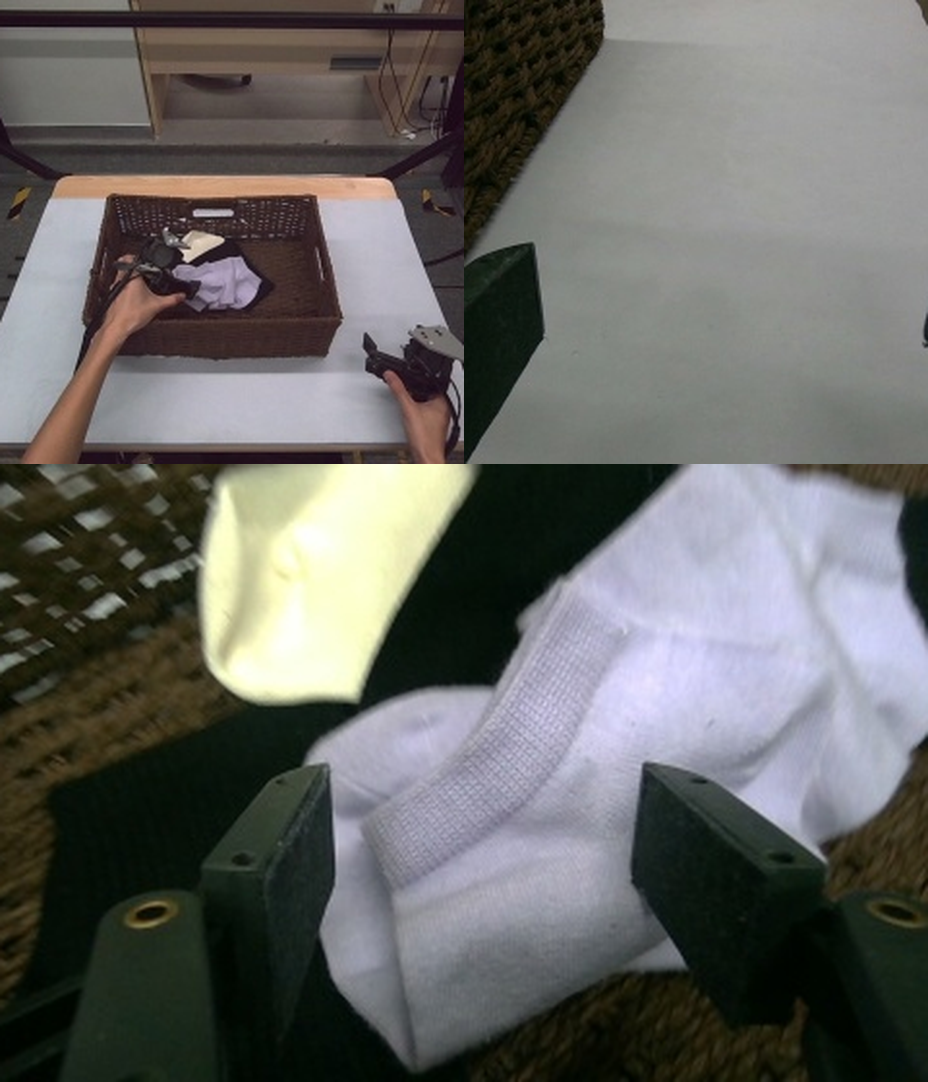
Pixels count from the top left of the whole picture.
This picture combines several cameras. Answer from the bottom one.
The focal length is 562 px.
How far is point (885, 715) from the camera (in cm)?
13.1
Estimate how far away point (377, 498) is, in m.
0.16
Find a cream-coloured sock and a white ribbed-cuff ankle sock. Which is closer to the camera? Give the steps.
Cream-coloured sock: pixel (308, 581), depth ~ 15.5 cm
White ribbed-cuff ankle sock: pixel (604, 758), depth ~ 10.4 cm
Comparison: 10.4 < 15.5
Answer: white ribbed-cuff ankle sock
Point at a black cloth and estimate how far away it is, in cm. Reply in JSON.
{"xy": [143, 825], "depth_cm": 13.6}
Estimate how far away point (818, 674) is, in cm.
11.2
